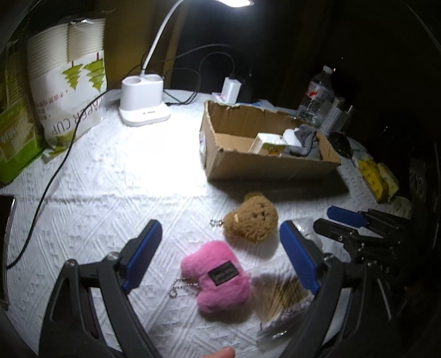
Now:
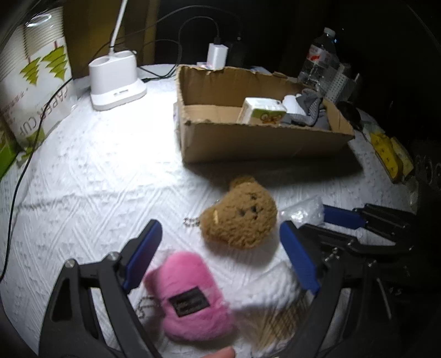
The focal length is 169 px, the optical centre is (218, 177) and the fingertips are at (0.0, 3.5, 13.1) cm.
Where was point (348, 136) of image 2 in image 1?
[335, 164]
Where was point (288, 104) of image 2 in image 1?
[288, 137]
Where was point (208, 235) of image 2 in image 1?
[231, 230]
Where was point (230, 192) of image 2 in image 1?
[245, 202]
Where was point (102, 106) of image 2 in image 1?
[132, 123]
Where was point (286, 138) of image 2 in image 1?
[285, 165]
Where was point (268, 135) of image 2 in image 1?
[273, 163]
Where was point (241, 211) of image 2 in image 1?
[254, 214]
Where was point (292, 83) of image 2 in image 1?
[292, 119]
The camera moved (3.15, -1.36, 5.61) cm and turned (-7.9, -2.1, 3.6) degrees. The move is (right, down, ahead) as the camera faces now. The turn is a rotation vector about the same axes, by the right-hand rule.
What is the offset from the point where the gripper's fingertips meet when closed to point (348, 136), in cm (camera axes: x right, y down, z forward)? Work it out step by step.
Same point in image 1: (335, 164)
Lens distortion: too large to triangulate
Depth by eye ≈ 19.2 cm
Right of the camera ≈ 19.4 cm
Down from the camera ≈ -6.2 cm
Offset = (right, down, depth) - fingertips = (19.4, -6.2, 19.2) - (0.0, 3.5, 13.1) = (19.4, -9.7, 6.1) cm
Would the fingertips close on that exact spot? no
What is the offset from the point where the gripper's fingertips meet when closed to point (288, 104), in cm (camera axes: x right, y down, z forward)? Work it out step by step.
Same point in image 1: (288, 137)
Lens distortion: too large to triangulate
Depth by eye ≈ 24.7 cm
Right of the camera ≈ 11.8 cm
Down from the camera ≈ -12.3 cm
Offset = (right, down, depth) - fingertips = (11.8, -12.3, 24.7) - (0.0, 3.5, 13.1) = (11.8, -15.8, 11.6) cm
Would the fingertips close on that exact spot? no
